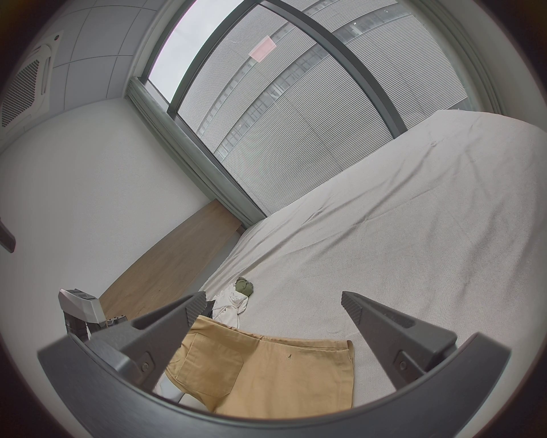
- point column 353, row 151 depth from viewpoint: 96 centimetres
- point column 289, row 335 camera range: 28 centimetres
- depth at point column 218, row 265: 118 centimetres
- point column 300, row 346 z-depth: 24 centimetres
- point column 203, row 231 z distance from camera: 122 centimetres
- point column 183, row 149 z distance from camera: 122 centimetres
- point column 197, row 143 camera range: 129 centimetres
